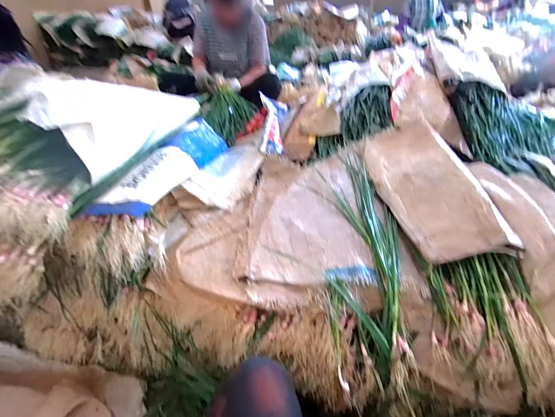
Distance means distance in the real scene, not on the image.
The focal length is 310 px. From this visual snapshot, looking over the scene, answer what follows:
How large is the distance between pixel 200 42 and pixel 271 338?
1618 mm

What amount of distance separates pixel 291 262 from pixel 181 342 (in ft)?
1.069

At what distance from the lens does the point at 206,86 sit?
60.17 inches

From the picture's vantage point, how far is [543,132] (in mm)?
1037

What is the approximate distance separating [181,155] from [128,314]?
39.2 cm

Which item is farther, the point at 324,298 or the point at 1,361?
the point at 1,361

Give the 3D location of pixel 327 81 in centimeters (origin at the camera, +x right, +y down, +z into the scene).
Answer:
(38.4, -96.7, 233.5)

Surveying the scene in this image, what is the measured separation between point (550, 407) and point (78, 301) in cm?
107.4

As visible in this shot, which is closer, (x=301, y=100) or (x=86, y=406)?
(x=86, y=406)

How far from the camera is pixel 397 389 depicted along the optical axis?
51.6 centimetres

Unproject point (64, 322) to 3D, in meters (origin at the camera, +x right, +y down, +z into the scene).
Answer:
(-0.528, 0.282, 0.768)

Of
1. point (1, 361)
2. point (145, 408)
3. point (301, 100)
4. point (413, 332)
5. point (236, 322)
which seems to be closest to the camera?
point (413, 332)

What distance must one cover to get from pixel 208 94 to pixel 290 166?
760 mm

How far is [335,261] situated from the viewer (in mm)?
620

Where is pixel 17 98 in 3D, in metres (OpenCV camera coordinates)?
(-0.541, -0.229, 0.646)

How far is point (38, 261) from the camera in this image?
0.603 metres

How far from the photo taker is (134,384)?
750 mm

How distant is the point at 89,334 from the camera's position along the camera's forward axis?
78.3 centimetres

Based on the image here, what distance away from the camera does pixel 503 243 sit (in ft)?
1.831

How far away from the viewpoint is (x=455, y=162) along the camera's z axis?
71.2 cm

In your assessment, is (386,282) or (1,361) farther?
(1,361)

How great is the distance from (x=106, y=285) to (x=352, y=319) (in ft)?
1.752

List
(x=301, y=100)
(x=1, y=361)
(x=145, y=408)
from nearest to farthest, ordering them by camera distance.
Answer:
(x=145, y=408) → (x=1, y=361) → (x=301, y=100)
